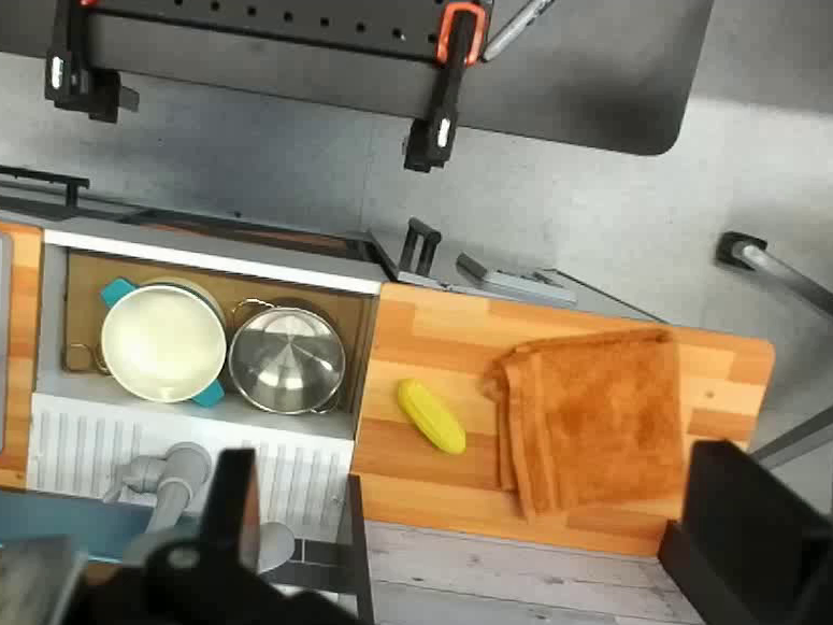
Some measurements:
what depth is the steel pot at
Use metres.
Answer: ~0.834 metres.
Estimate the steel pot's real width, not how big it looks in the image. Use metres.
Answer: ~0.124 metres.
